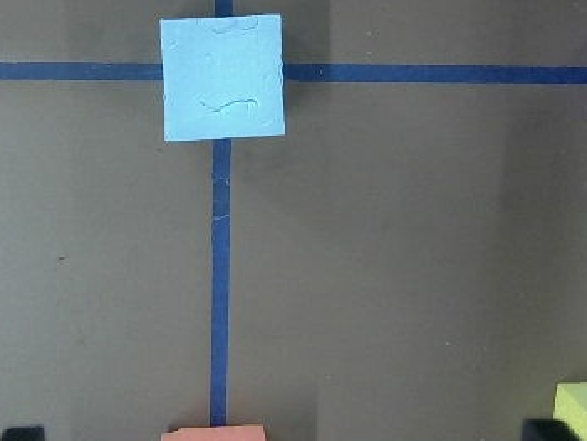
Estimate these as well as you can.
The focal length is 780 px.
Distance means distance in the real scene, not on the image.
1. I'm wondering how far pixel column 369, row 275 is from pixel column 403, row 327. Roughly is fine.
39 mm
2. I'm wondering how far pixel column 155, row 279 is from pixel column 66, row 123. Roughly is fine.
105 mm
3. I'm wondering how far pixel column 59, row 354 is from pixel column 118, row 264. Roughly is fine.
67 mm
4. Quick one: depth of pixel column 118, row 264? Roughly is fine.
456 mm
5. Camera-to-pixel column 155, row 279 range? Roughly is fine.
461 mm
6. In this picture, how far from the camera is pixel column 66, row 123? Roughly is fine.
433 mm
